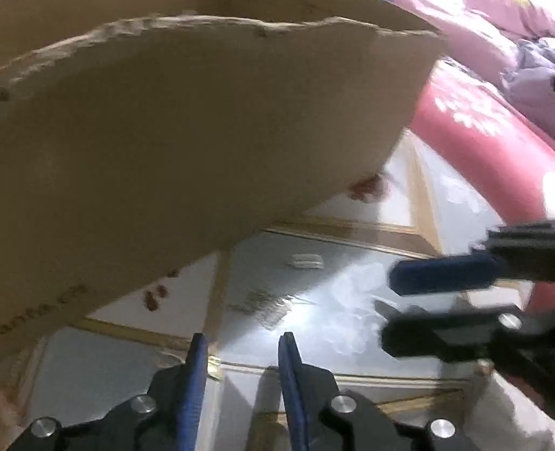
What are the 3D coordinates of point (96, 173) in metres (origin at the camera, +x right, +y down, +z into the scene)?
(-0.049, -0.015, 0.081)

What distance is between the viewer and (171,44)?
0.068 m

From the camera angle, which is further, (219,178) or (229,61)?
(219,178)

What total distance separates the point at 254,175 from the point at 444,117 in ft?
0.854

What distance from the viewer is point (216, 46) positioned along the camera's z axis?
0.251 feet

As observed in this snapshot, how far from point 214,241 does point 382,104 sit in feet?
0.357

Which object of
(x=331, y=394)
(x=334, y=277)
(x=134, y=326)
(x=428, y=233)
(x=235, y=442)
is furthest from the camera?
(x=428, y=233)

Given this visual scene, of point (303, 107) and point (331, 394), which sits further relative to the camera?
point (303, 107)

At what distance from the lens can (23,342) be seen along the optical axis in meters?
0.103

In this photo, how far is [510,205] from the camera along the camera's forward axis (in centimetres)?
25.2

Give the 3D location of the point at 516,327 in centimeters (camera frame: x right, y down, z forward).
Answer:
(8.3, 3.1, 8.8)

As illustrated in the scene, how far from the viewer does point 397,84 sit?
150 millimetres

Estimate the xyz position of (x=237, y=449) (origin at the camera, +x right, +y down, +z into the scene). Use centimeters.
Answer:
(-1.3, 8.4, 10.4)

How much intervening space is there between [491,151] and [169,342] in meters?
0.322

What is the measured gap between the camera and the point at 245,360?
0.423 ft

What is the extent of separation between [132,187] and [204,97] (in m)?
0.035

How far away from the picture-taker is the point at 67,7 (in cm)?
17.6

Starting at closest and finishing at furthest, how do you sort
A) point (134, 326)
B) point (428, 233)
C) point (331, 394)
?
point (331, 394)
point (134, 326)
point (428, 233)

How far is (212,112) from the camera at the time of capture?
0.306 feet

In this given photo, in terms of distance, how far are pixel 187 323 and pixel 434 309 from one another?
132 mm

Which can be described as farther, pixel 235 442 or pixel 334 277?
pixel 334 277

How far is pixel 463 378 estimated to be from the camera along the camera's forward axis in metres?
0.142

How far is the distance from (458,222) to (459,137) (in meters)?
0.112
